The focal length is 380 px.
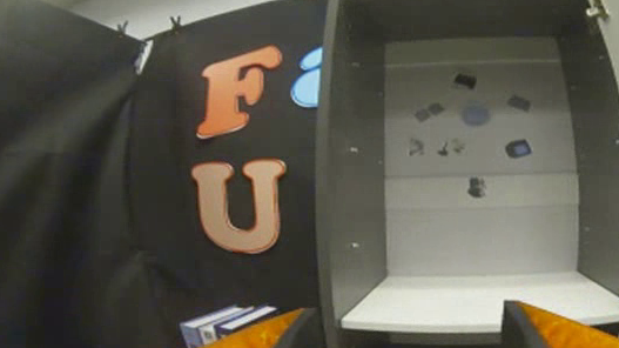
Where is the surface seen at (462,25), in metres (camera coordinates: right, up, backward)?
(0.285, 0.344, -0.667)

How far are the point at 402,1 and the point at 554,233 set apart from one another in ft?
1.905

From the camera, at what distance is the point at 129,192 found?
122.8 centimetres

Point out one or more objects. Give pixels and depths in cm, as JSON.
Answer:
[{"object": "cabinet", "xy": [355, 188], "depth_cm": 59.4}]

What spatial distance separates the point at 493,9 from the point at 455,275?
1.949 ft

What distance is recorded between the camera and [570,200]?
24.68 inches

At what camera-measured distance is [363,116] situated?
646mm

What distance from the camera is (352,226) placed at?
1.894 feet

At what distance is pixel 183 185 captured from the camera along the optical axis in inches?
45.32

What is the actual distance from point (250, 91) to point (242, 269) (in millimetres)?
572

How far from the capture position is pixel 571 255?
2.014ft

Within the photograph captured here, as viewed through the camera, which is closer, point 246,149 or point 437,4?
point 437,4

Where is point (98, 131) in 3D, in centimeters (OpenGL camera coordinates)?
(-74.5, 16.5, -118.0)

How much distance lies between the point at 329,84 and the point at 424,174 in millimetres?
350

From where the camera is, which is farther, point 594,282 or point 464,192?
point 464,192

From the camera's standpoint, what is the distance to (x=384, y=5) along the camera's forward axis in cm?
59.7

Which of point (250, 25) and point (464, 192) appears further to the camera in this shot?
point (250, 25)

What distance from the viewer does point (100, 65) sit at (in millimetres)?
1212
